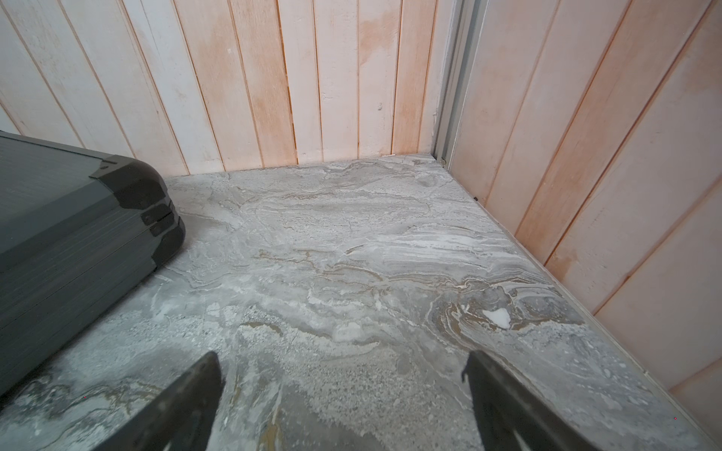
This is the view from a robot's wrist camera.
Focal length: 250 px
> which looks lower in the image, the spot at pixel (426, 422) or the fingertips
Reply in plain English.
In the image, the spot at pixel (426, 422) appears lower than the fingertips.
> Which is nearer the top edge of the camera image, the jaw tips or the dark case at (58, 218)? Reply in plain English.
The dark case at (58, 218) is closer to the top edge than the jaw tips.
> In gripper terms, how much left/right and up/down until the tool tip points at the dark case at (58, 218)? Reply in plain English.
8.4 in to the left and 0.3 in up, then it's aligned.
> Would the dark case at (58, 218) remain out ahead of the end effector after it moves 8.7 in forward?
no
